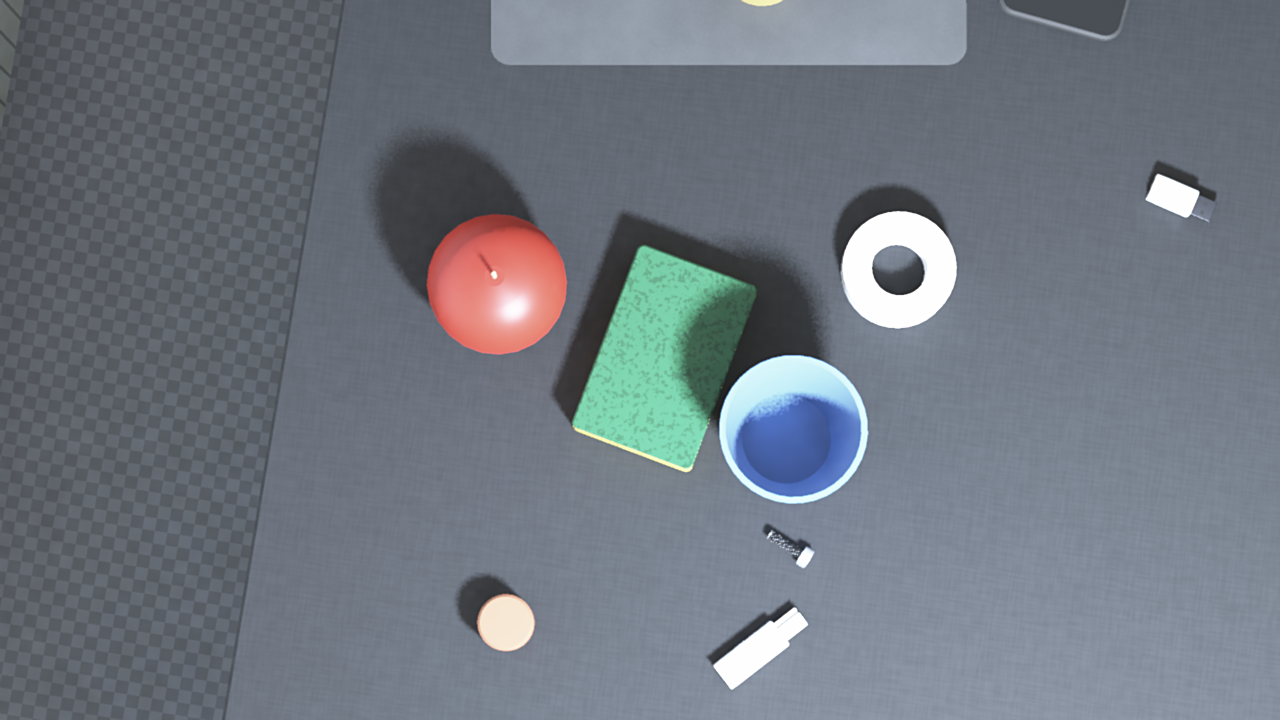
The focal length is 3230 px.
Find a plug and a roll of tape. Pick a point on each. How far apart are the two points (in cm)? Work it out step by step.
Plug: at (759, 648), depth: about 180.0 cm
Roll of tape: at (918, 241), depth: about 181.6 cm
Difference across the image: about 24.4 cm
Depth difference = 181.6 - 180.0 = 1.6 cm
Distance = sqrt(difference across the image^2 + depth difference^2) = sqrt(24.4^2 + 1.6^2) = 24.5 cm
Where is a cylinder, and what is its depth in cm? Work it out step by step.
Pixel: (505, 622)
Edges: (478, 623), (533, 623)
Apparent span = 533 - 478 = 55 px
True span: about 3.0 cm
Distance = focal length * true span / apparent span = 3230 * 3.0 / 55 = 176.2 cm
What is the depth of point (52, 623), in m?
2.46
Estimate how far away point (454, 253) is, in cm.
176.9
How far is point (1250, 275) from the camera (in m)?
1.83
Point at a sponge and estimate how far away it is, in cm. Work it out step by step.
Pixel: (664, 358)
Edges: (629, 450), (699, 265)
Apparent span = sqrt((699 - 629)^2 + (450 - 265)^2) = 198 px
True span: about 11.1 cm
Distance = focal length * true span / apparent span = 3230 * 11.1 / 198 = 181.1 cm
